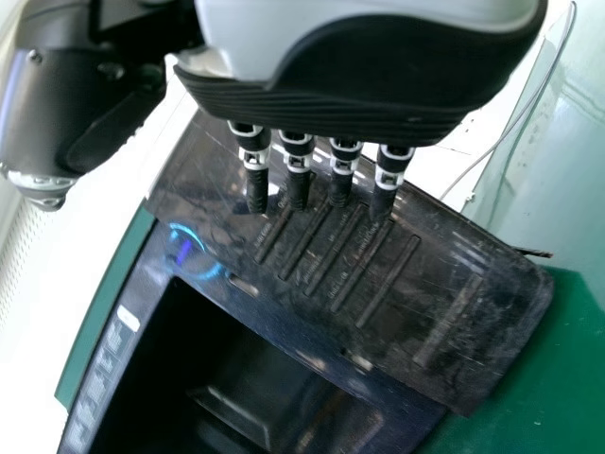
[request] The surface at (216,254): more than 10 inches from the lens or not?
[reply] no
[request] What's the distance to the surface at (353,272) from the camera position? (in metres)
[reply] 0.173 metres
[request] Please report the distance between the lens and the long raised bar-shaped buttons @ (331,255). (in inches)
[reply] 6.8 inches
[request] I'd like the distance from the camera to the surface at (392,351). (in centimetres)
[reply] 17.4 centimetres
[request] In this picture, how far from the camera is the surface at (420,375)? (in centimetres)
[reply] 17.3 centimetres
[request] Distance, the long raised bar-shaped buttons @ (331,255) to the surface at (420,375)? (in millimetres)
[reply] 86 millimetres
